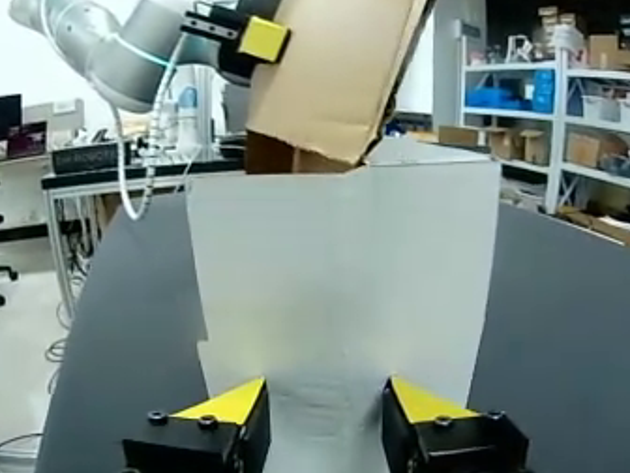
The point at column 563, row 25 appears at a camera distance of 2227 millimetres.
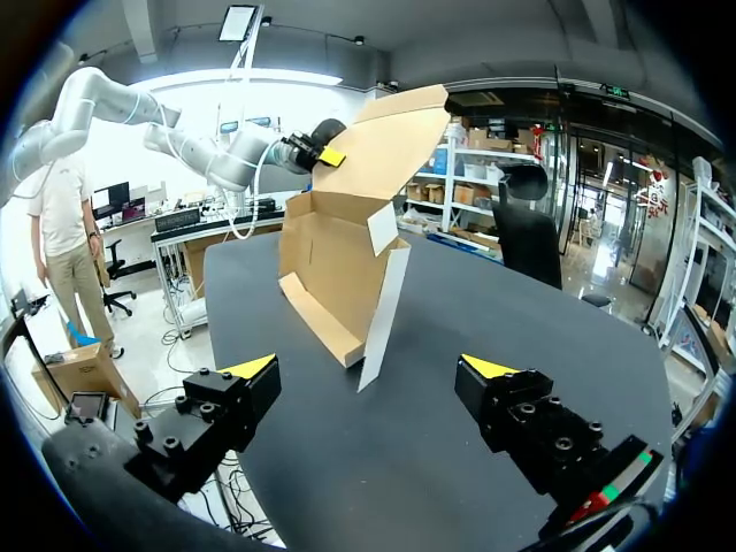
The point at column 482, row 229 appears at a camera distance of 3058 millimetres.
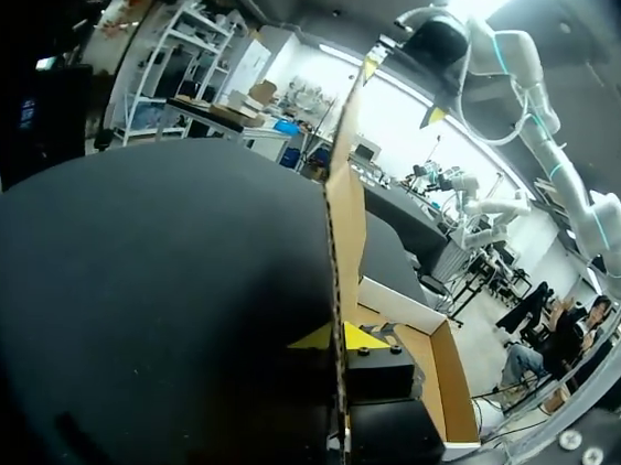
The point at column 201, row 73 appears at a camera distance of 2491 millimetres.
